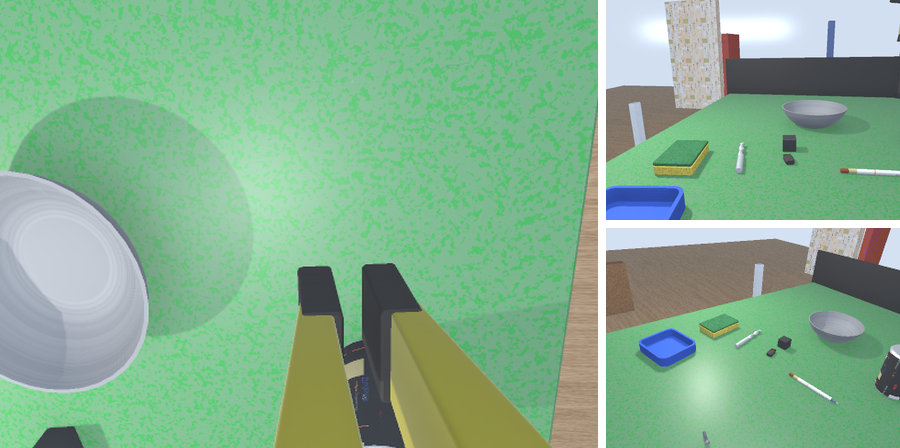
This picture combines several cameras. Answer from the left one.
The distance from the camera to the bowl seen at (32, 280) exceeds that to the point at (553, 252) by five centimetres.
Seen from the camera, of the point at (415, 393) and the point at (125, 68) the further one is the point at (125, 68).
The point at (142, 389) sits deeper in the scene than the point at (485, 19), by fourteen centimetres.
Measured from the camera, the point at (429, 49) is thirty centimetres away.
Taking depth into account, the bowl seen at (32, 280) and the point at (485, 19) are thirty-seven centimetres apart.
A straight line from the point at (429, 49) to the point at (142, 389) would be thirty-five centimetres long.
